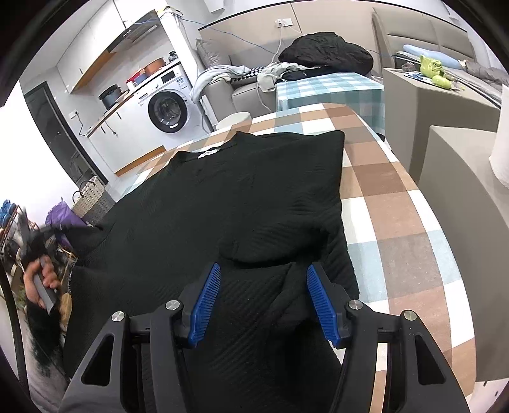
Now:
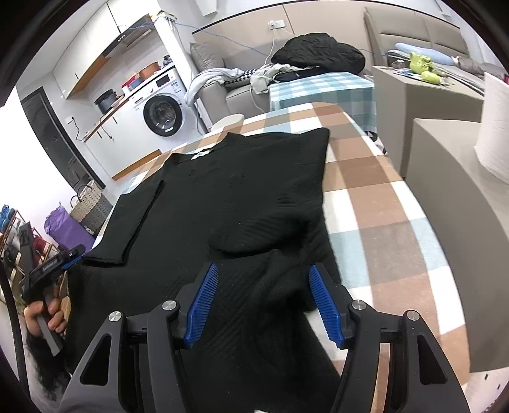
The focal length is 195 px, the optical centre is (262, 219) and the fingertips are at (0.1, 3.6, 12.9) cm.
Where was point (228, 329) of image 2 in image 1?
[240, 343]
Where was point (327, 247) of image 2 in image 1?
[345, 259]
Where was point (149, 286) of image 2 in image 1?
[154, 294]
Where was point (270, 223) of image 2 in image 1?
[285, 231]
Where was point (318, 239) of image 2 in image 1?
[337, 250]
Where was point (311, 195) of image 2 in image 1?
[329, 203]
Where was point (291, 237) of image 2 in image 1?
[308, 248]
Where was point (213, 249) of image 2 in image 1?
[224, 258]
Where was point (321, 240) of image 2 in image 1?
[340, 251]
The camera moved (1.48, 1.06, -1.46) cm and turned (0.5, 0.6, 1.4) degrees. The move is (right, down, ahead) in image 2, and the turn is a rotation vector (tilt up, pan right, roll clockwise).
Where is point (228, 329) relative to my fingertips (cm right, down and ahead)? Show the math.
In image 1: (240, 343)
Lens distortion: too large to triangulate
Estimated depth ≈ 15.8 cm
Right of the camera ≈ -3.2 cm
Down from the camera ≈ 10.2 cm
Offset = (right, down, depth) − fingertips = (-3.2, 10.2, 15.8) − (0.1, 3.6, 12.9) = (-3.3, 6.6, 2.9) cm
Between the fingers? no
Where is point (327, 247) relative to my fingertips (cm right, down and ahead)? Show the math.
In image 1: (345, 259)
Lens distortion: too large to triangulate
Estimated depth ≈ 18.6 cm
Right of the camera ≈ 6.5 cm
Down from the camera ≈ 2.8 cm
Offset = (right, down, depth) − fingertips = (6.5, 2.8, 18.6) − (0.1, 3.6, 12.9) = (6.4, -0.8, 5.7) cm
Between the fingers? no
